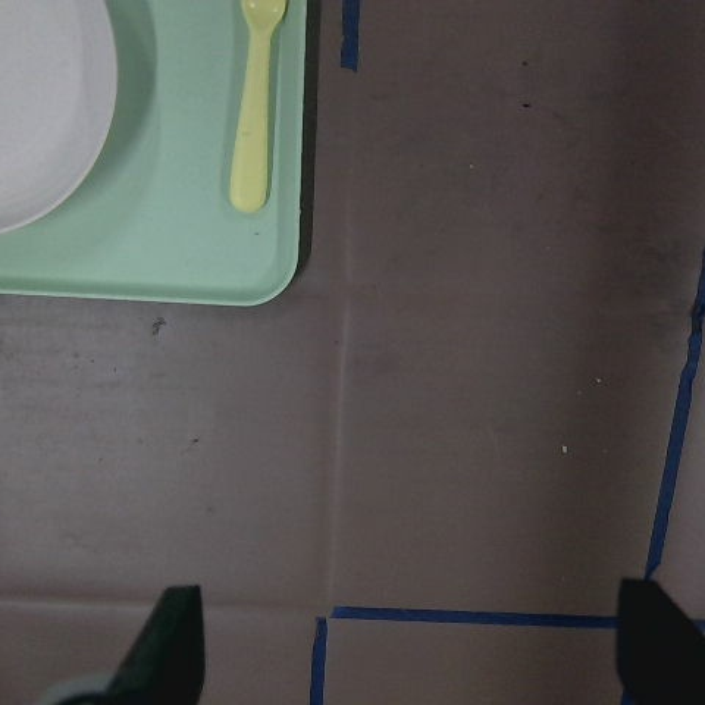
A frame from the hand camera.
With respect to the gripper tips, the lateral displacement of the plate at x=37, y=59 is 199 mm to the left.
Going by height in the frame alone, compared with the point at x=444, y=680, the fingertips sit higher.
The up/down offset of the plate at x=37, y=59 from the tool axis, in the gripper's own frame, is 204 mm up.
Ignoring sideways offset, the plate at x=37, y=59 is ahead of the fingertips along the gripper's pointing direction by 255 mm.
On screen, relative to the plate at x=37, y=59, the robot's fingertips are lower.
